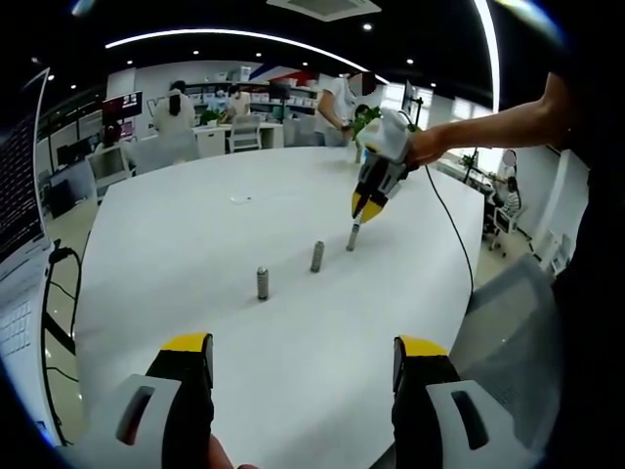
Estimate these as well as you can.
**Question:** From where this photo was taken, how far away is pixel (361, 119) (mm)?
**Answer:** around 786 millimetres

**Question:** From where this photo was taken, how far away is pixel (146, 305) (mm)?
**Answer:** around 238 millimetres

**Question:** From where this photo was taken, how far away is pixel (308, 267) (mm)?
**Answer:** around 358 millimetres

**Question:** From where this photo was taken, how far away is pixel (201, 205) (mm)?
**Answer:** around 498 millimetres

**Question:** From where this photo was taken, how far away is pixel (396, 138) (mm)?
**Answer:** around 253 millimetres

